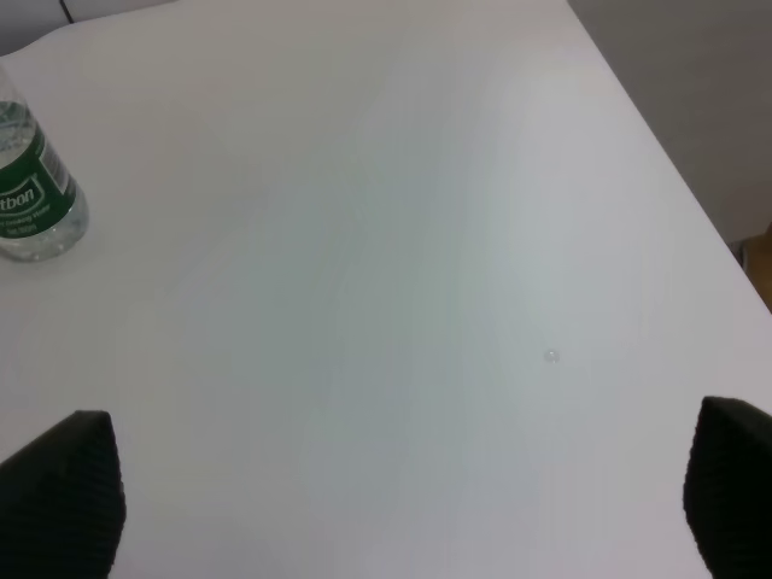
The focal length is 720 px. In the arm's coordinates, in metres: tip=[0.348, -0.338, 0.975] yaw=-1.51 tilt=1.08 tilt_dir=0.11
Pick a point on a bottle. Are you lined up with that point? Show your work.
Bottle: pixel (30, 199)
Spot straight below the gripper: below the picture
Offset right in the picture ≈ -0.222 m
Offset up in the picture ≈ 0.263 m
Picture right, in the arm's axes = (cos(yaw), sin(yaw)) = (cos(-1.51), sin(-1.51)) = (0.061, -0.998)
Picture up, in the arm's axes = (-sin(yaw), cos(yaw)) = (0.998, 0.061)
Move = offset right × picture right + offset up × picture up = -0.222 × (0.061, -0.998) + 0.263 × (0.998, 0.061) = (0.249, 0.238) m
New position = tip + move = (0.348, -0.338) + (0.249, 0.238) = (0.597, -0.100) m
Distance to move = √(0.249² + 0.238²) = 0.344 m
Lined up (within 0.02 m)? 0.344 ≥ 0.02, so no
